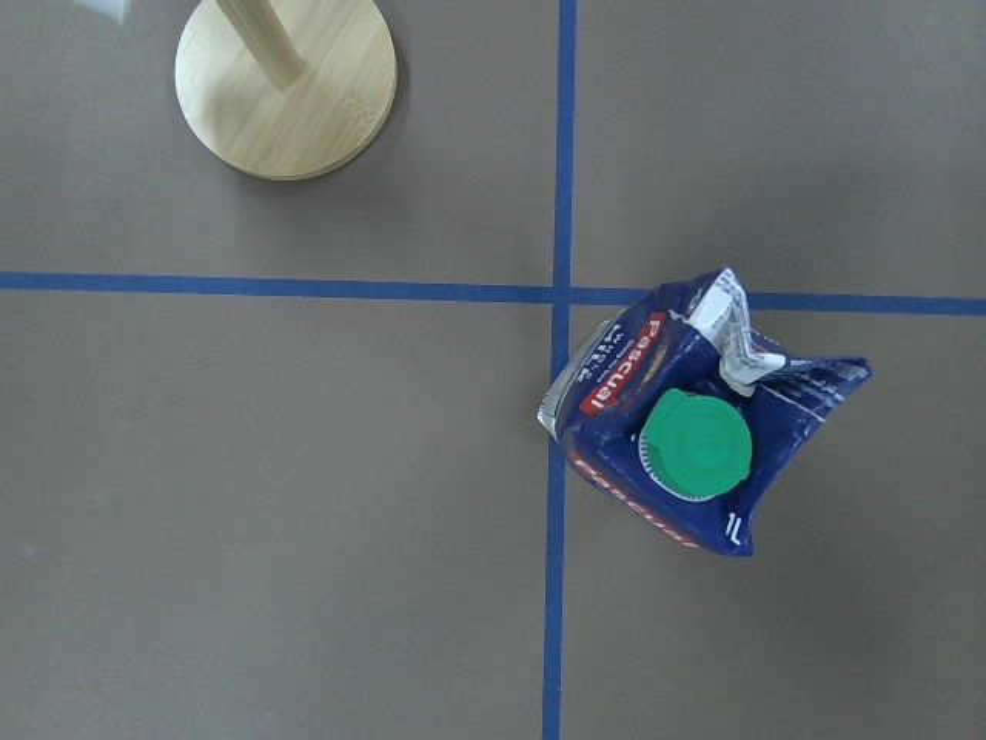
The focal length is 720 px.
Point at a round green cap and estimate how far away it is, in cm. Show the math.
Pixel: (700, 446)
Edge pixels: (643, 435), (750, 459)
Apparent size = sqrt((750 - 643)**2 + (459 - 435)**2) = 110 px
Physical size ~ 3.4 cm
Depth = focal length * physical size / apparent size = 720 * 3.4 / 110 = 22.3 cm
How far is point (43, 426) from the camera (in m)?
0.411
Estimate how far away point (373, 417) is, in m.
0.411
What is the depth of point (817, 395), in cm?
21.5
